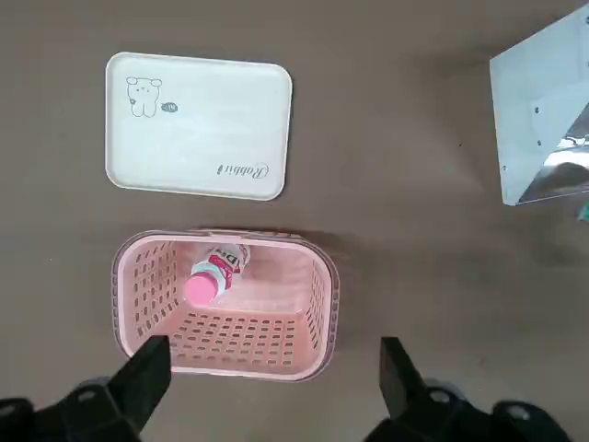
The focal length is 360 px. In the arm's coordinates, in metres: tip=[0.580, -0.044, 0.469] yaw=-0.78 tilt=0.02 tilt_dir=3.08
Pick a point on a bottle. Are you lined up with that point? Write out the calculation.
Bottle: pixel (213, 275)
Spot straight below the gripper: (300, 217)
Offset right in the image ≈ -0.105 m
Offset up in the image ≈ -0.052 m
Image right, in the arm's axes = (cos(yaw), sin(yaw)) = (cos(-0.78), sin(-0.78)) = (0.711, -0.703)
Image up, in the arm's axes = (-sin(yaw), cos(yaw)) = (0.703, 0.711)
Move = offset right * image right + offset up * image up = -0.105 * (0.711, -0.703) + (-0.052) * (0.703, 0.711) = (-0.111, 0.037) m
New position = tip + move = (0.580, -0.044) + (-0.111, 0.037) = (0.469, -0.007) m
Distance to move = sqrt((-0.111)^2 + 0.037^2) = 0.117 m
Lined up (within 0.02 m)? 0.117 >= 0.02, so no
